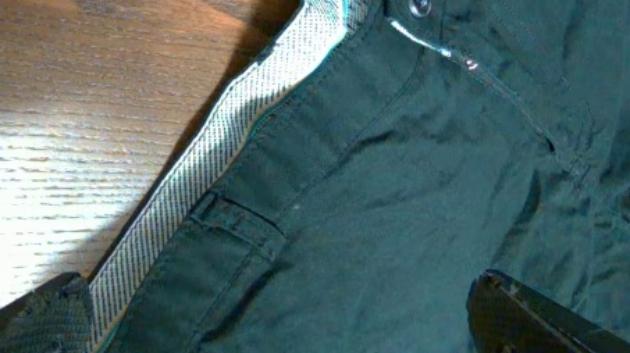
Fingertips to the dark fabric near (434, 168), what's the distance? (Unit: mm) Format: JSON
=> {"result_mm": 156}
